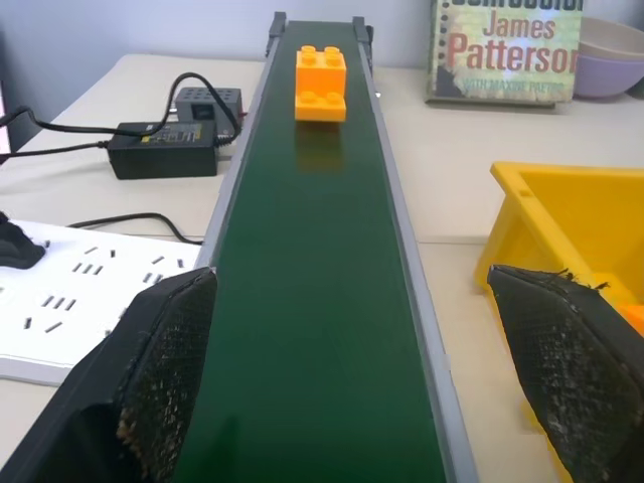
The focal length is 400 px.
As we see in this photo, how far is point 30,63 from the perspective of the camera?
630 mm

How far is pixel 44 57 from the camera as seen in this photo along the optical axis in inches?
24.52

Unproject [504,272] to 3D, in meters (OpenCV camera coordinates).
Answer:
(0.044, 0.007, 0.096)

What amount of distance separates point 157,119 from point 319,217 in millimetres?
326

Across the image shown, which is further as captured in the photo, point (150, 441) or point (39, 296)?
point (39, 296)

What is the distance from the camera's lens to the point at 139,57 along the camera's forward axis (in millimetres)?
599

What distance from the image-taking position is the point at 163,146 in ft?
1.105

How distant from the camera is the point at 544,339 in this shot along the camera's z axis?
0.256 ft

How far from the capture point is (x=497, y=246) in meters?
0.226

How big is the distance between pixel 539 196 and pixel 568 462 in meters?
0.199

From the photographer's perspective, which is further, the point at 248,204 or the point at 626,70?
the point at 626,70

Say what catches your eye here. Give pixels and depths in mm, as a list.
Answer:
- block (320,85): 274 mm

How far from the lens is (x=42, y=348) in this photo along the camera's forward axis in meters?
0.191

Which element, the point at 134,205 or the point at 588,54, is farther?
the point at 588,54

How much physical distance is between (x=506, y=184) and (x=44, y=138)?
428mm

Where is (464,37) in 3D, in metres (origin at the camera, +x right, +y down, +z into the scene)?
(0.170, -0.246, 0.470)

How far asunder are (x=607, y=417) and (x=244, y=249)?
146mm

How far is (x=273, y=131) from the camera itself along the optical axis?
27.6 cm
